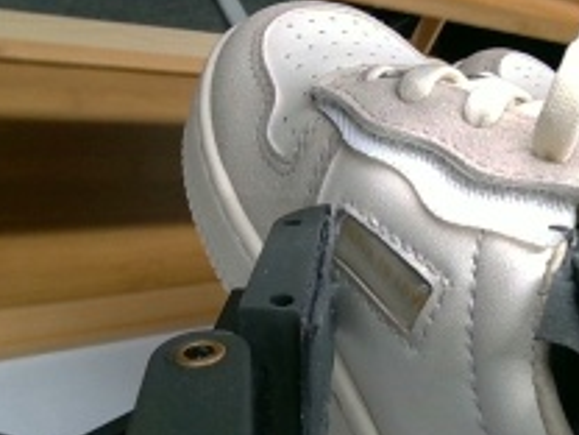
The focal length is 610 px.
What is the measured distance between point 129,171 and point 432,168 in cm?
29.7

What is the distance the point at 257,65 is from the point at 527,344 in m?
0.092

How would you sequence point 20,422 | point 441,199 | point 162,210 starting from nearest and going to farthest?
1. point 441,199
2. point 20,422
3. point 162,210

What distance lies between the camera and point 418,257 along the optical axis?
8.9 cm

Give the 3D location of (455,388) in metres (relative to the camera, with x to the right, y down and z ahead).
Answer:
(0.024, 0.024, 0.083)

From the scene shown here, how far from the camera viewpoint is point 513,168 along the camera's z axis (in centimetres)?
9.0

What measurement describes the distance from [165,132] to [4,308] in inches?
6.26

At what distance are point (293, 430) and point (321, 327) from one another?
0.014m

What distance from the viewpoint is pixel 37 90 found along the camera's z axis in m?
0.391

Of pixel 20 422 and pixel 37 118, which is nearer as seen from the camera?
pixel 20 422

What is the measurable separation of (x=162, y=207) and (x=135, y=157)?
0.042m

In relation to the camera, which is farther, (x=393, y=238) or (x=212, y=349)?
(x=393, y=238)

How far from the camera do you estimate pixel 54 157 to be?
0.357m

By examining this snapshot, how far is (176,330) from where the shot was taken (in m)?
0.306

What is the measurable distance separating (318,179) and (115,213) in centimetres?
25.2

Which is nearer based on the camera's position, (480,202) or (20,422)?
(480,202)

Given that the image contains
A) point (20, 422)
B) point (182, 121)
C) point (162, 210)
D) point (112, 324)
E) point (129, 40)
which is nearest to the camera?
point (20, 422)

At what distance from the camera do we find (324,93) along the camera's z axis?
11.9cm

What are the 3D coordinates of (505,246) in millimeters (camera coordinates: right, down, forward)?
(32, 4, 86)

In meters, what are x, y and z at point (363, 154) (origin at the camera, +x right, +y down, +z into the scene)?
(0.013, -0.010, 0.101)

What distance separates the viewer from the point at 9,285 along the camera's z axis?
293 millimetres

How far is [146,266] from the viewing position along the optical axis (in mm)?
324

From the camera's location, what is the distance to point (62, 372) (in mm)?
275
